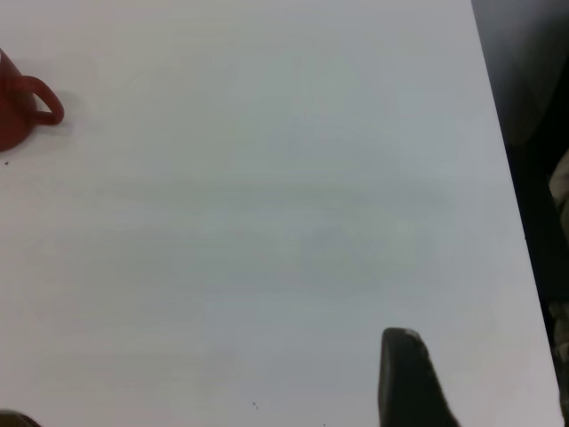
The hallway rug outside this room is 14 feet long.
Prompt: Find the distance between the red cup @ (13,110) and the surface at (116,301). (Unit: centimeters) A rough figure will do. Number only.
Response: 22

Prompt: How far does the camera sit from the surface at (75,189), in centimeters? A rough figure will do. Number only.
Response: 55

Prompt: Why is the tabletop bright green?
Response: The tabletop isn't bright green; it's a pale whitish grey.

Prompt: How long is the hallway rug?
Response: 14 feet

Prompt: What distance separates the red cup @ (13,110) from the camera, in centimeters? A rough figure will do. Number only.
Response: 54

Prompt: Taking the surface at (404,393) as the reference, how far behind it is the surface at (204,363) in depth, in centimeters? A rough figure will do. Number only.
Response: 37

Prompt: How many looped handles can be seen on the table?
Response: Just one

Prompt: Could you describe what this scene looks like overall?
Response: A plain, pale tabletop fills most of the view, with part of a reddish object with a looped handle at the left edge. Dark shapes poke in along the bottom, probably parts of the gripper. Beyond the table's right edge, the area is dark and hard to make out.

